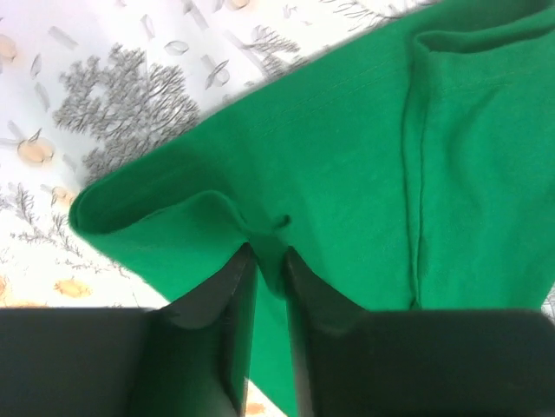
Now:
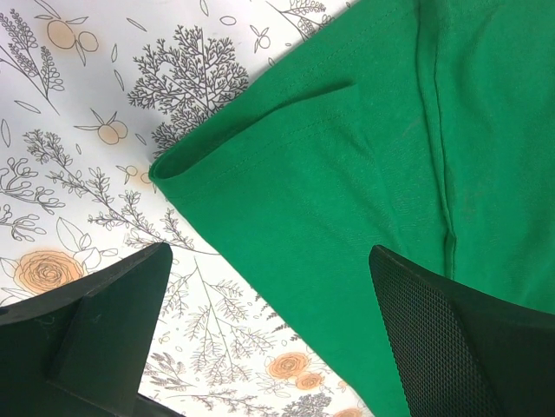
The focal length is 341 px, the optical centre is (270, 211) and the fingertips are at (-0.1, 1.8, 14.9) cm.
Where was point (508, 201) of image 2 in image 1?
[487, 280]
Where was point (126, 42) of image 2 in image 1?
[51, 53]
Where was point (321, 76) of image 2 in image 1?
[286, 124]
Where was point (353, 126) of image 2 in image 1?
[318, 182]
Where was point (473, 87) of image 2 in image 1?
[464, 161]
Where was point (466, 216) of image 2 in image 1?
[436, 288]
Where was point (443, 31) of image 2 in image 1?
[434, 101]
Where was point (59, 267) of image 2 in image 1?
out of view
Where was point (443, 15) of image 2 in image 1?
[435, 84]
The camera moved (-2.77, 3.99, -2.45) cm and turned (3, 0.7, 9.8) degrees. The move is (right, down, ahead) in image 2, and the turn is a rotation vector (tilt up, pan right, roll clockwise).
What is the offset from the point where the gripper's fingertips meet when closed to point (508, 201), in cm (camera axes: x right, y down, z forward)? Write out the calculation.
In image 1: (487, 280)
Lens distortion: small
Without the rotation = (487, 280) rotated by (-3, -0.7, -9.8) degrees = (493, 260)
Disparity in y = 260 - 201 = 59 px
Pixels from centre = 260 - 211 = 49 px
Depth = (focal length · move down - pixels from centre · move ahead) / disparity = (341 · 3.99 - 49 · (-2.45)) / 59 = (1360.59 - (-120.05)) / 59 = 1480.64 / 59 = 25.1 cm
Right of the camera ≈ 17.8 cm
Down from the camera ≈ -0.7 cm
From the fingertips = (right, down, depth) - fingertips = (17.8, -0.7, 25.1) - (-0.1, 1.8, 14.9) = (17.9, -2.5, 10.2) cm
Between the fingers? no
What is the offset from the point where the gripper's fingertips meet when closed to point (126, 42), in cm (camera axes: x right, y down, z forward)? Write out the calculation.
In image 1: (51, 53)
Lens distortion: small
Without the rotation = (51, 53) rotated by (-3, -0.7, -9.8) degrees = (27, 112)
Disparity in x = 27 - 126 = -99 px
Pixels from centre = 27 - 270 = -243 px
Depth = (focal length · move right - pixels from centre · move ahead) / disparity = (341 · (-2.77) - (-243) · (-2.45)) / (-99) = (-944.57 - 595.35) / (-99) = -1539.92 / (-99) = 15.6 cm
Right of the camera = (x - centre x) · depth / focal length = (126 - 270) · 15.6 / 341 = -6.6 cm
Down from the camera = (y - centre y) · depth / focal length = (42 - 211) · 15.6 / 341 = -7.7 cm
From the fingertips = (right, down, depth) - fingertips = (-6.6, -7.7, 15.6) - (-0.1, 1.8, 14.9) = (-6.5, -9.5, 0.7) cm
Between the fingers? no
